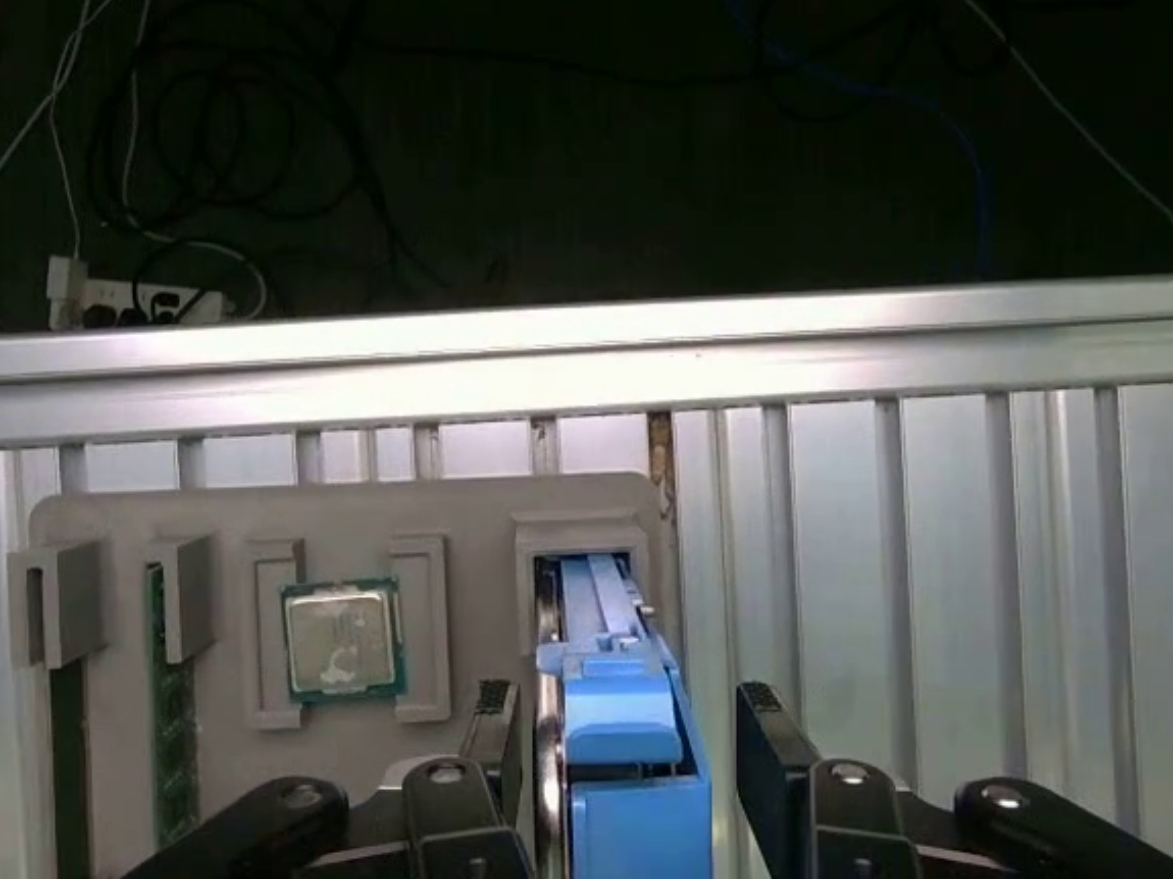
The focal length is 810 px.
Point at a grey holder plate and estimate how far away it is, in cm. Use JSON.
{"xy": [337, 512], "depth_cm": 26.5}
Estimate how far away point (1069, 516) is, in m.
0.283
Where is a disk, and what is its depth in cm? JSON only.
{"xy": [617, 714], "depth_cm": 12.2}
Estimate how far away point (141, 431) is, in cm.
27.0
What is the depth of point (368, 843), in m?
0.098
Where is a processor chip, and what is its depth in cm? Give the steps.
Position in the image: (341, 639)
Endpoints: (284, 646), (398, 635)
Size in the image = √((398 - 284)² + (646 - 635)²) = 115 px
Actual size ≈ 3.6 cm
Distance from the camera = focal length · actual size / size in the image = 810 · 3.6 / 115 = 25.4 cm
